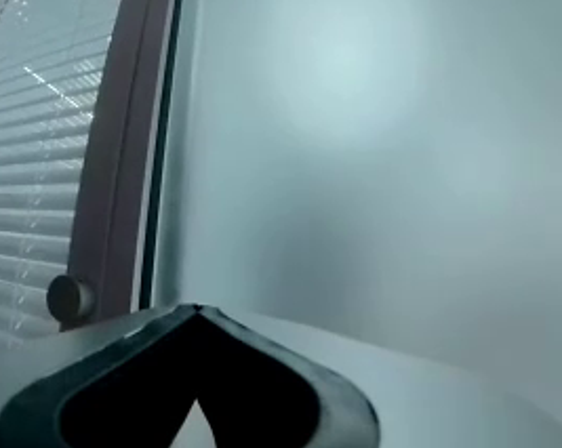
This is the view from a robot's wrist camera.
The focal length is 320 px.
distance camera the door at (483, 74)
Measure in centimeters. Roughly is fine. Around 19 cm
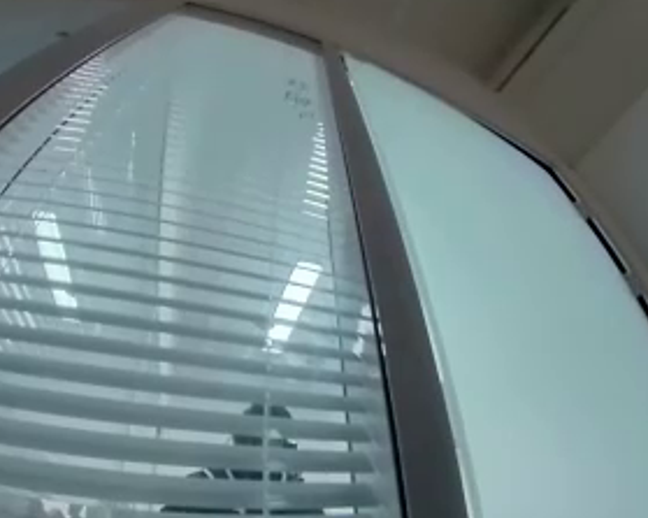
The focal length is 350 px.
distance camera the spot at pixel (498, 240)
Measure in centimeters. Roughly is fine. Around 54 cm
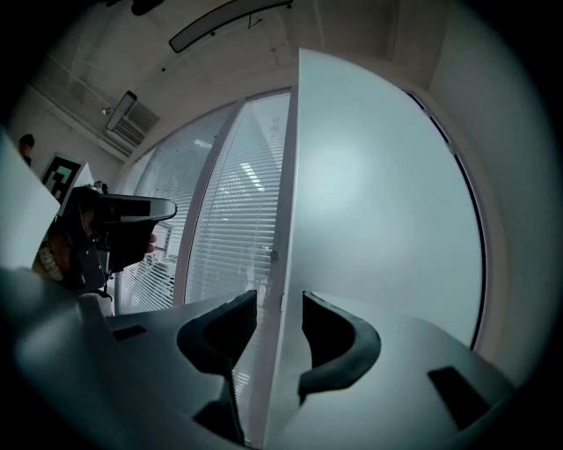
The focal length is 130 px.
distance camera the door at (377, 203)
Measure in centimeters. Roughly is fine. Around 40 cm
